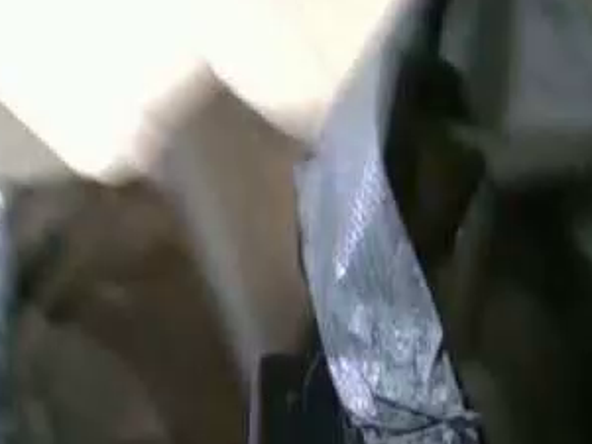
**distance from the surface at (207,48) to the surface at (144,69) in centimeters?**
7.6 centimetres.

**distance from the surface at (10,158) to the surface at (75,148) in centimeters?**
37.8 centimetres.

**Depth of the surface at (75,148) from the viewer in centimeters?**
74.2 centimetres.

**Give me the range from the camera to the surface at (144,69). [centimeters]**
63.9 centimetres.

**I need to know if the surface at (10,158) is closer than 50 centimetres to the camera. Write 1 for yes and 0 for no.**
0

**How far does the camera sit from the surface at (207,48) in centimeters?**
60.5 centimetres.

